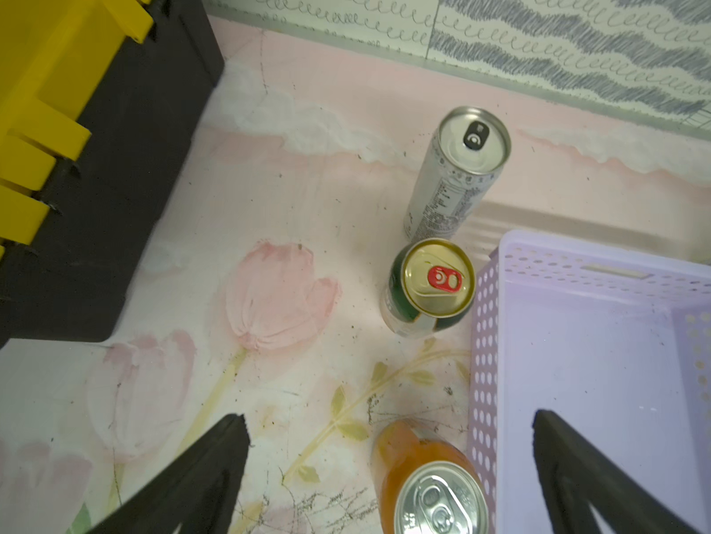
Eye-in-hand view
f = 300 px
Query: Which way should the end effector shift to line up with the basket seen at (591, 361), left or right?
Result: For the basket seen at (591, 361), it's right.
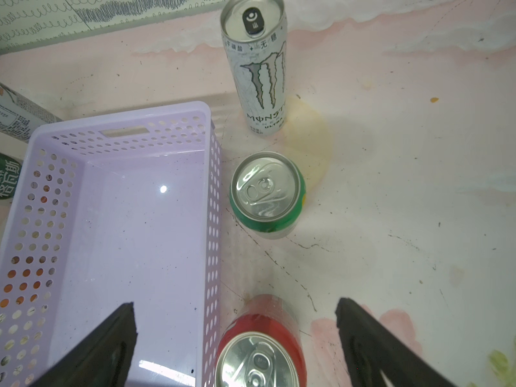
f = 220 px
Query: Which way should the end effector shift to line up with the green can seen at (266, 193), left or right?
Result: For the green can seen at (266, 193), it's right.
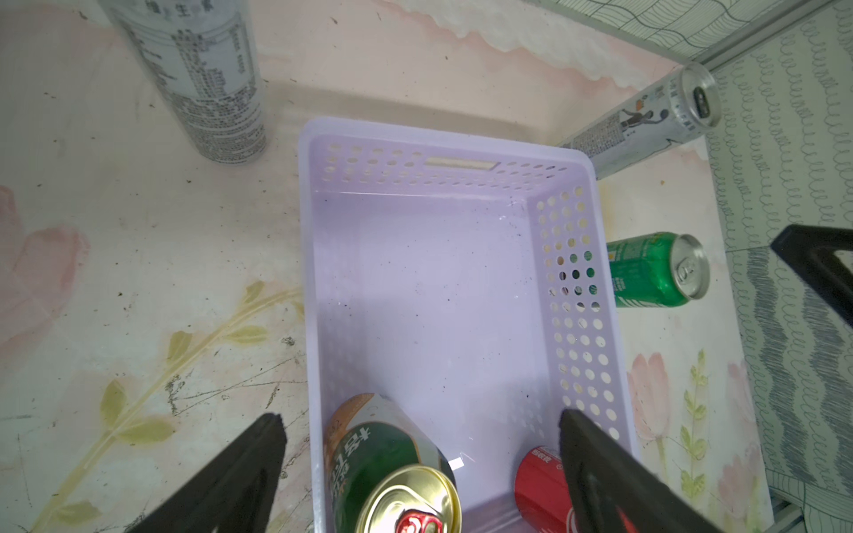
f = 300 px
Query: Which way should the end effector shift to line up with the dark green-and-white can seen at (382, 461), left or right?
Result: For the dark green-and-white can seen at (382, 461), it's left.
